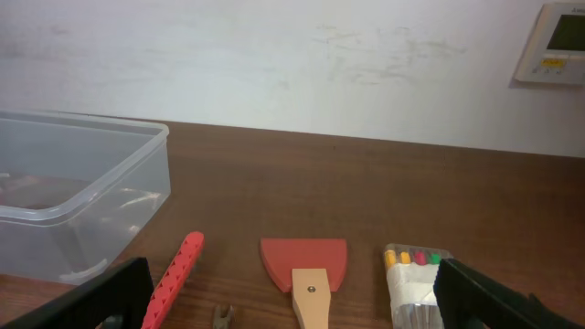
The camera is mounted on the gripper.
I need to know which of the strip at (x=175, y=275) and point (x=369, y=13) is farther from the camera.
Point (x=369, y=13), by depth.

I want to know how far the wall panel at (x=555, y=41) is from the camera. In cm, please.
That's 49.2 cm.

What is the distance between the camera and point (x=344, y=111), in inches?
About 23.7 in.

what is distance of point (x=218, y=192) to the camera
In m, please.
Approximately 0.426 m.

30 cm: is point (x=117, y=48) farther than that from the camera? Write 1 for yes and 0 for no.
1

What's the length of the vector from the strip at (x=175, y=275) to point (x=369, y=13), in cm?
Roughly 49.9 cm in a straight line.

